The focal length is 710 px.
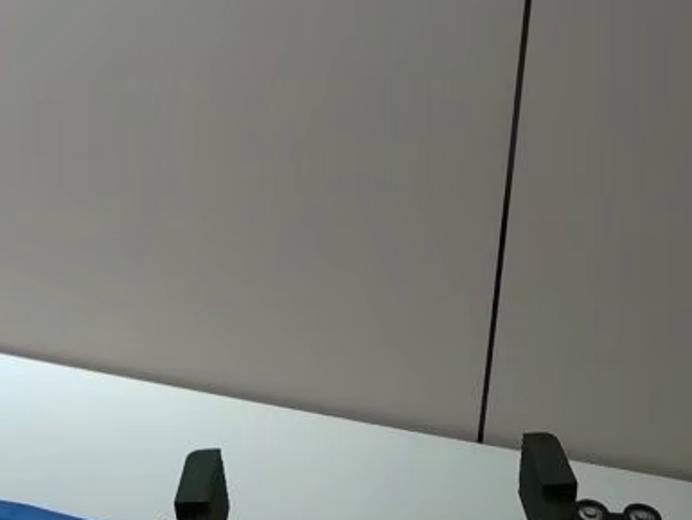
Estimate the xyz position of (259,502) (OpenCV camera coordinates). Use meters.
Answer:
(-0.061, 0.173, 0.499)

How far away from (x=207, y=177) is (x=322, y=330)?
156mm

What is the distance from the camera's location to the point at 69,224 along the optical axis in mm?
631

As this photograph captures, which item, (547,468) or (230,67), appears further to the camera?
(230,67)

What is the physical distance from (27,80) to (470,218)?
0.38m

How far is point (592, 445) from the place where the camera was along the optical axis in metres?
0.55

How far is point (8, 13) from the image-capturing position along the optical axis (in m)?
0.57

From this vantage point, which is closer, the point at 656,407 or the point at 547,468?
the point at 547,468

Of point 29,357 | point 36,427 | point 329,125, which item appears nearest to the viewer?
point 329,125

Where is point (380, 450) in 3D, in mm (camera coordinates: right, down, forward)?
(27, 151, 556)

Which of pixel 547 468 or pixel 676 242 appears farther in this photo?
pixel 676 242

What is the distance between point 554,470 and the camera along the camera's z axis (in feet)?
0.50

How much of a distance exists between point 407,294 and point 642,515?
16.38 inches

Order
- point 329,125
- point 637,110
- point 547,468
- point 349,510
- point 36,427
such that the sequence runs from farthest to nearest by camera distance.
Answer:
point 36,427, point 329,125, point 349,510, point 637,110, point 547,468

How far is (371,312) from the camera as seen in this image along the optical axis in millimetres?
569

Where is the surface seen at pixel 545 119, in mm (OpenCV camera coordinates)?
(135, -94, 479)

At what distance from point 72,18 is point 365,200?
0.27m

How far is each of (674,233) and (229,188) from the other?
332 mm

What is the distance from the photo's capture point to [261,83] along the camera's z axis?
53.2 cm

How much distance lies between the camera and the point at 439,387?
57.3 centimetres

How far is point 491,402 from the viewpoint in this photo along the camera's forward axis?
22.18 inches

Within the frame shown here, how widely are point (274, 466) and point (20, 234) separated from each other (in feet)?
1.06

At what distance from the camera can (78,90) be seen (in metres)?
0.58
